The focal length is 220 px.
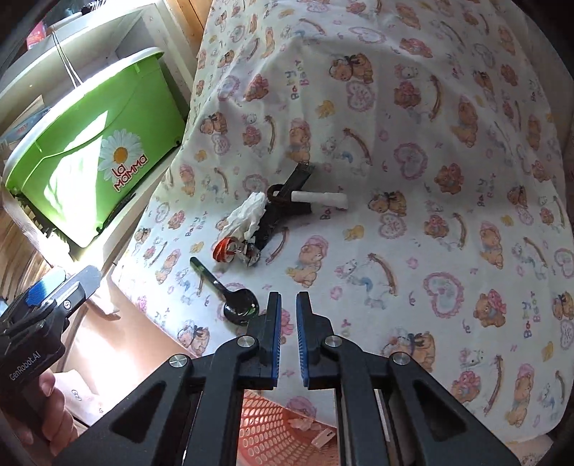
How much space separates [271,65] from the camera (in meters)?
0.16

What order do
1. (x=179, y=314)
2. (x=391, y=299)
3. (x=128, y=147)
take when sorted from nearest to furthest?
(x=391, y=299) → (x=179, y=314) → (x=128, y=147)

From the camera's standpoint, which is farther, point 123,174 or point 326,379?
point 123,174

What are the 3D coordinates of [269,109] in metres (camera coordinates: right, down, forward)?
(-0.018, -0.135, 0.196)

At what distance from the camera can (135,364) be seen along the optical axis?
1.241 feet

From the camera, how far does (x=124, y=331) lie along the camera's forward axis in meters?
0.35

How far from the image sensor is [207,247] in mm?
231

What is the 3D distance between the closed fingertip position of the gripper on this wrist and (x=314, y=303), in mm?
34

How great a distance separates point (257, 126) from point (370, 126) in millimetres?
118

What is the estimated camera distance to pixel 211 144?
9.42 inches

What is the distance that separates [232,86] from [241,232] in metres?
0.16

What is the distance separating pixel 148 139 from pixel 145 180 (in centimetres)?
9.5

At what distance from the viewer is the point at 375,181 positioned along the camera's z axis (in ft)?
0.63

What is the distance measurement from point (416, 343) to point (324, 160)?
0.576ft

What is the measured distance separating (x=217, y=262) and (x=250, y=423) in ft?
1.11

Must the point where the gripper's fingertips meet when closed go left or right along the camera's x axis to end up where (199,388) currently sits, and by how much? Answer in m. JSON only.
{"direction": "left", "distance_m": 0.030}

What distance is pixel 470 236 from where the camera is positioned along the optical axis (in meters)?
0.14

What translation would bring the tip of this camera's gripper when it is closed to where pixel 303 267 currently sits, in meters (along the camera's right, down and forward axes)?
(0.013, -0.015, 0.049)

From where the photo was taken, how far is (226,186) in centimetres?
25.8

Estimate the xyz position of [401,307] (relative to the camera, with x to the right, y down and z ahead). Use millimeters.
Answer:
(79, 46, 132)

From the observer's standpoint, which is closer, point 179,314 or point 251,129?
point 179,314

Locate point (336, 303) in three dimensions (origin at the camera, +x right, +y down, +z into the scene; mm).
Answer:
(35, 44, 151)

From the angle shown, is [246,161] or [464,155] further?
[246,161]

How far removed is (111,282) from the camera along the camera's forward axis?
0.33 m

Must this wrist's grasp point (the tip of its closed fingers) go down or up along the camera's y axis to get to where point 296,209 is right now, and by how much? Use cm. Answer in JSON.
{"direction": "up", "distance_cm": 6.7}

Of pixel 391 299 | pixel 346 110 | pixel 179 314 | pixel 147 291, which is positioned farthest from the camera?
pixel 147 291
